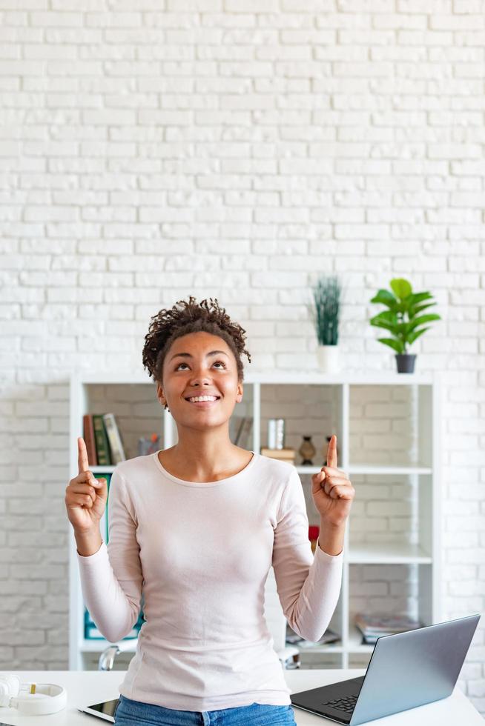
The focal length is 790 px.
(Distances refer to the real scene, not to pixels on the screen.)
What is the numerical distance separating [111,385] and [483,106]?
2174 mm

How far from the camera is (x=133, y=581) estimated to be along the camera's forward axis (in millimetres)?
1759

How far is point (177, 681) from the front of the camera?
1.60 meters

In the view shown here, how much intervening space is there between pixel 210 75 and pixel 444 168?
1172mm

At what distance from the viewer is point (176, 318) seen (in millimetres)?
1912

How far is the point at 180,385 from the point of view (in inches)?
70.0

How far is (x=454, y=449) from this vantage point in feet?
12.2

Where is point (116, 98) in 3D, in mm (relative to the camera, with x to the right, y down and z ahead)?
(-586, -1229, 3678)

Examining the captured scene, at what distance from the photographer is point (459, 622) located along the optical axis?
172cm

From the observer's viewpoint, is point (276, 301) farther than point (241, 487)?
Yes

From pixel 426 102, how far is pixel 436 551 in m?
2.05

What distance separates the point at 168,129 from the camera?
3682mm

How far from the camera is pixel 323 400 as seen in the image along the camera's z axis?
3.75 metres

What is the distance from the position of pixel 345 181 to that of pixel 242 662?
260cm

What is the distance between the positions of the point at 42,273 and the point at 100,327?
1.20ft

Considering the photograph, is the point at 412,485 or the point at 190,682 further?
the point at 412,485

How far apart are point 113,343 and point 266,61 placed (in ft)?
4.89

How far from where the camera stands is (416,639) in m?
1.66

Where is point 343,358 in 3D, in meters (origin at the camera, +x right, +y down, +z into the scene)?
(0.47, -0.02, 3.71)

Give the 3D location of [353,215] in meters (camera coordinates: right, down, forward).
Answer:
(0.52, -0.69, 3.71)

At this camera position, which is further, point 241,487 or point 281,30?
point 281,30
